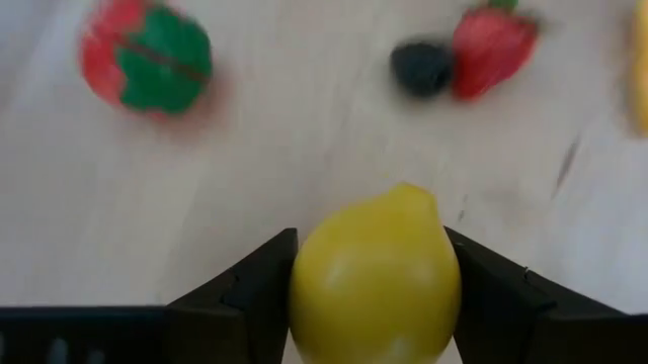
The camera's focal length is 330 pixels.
what depth is the lemon at (x=374, y=275) at
No need to be exact. Reply in plain English. -> Approximately 7 centimetres.
what depth is the spot at pixel (x=608, y=285) at
No need to be exact. Reply in plain English. -> Approximately 14 centimetres.
what depth is the spot at pixel (x=457, y=214) at
No need to be exact. Reply in plain English. -> Approximately 14 centimetres.
what depth is the spot at pixel (x=284, y=88) at
No need to be exact. Reply in plain English. -> Approximately 15 centimetres.
what depth is the spot at pixel (x=52, y=51) at
No need to be exact. Reply in plain English. -> Approximately 14 centimetres.
what depth is the spot at pixel (x=172, y=84) at
No need to be exact. Reply in plain English. -> Approximately 11 centimetres.
The spot at pixel (x=356, y=156) is how far from the camera? No need to be exact. Reply in plain English. -> Somewhere near 14 centimetres.
Estimate, in the real 3D scene, the distance from the lemon at (x=374, y=275) to the spot at pixel (x=284, y=88). No need to be exact. Reply in plain English. -> roughly 10 centimetres
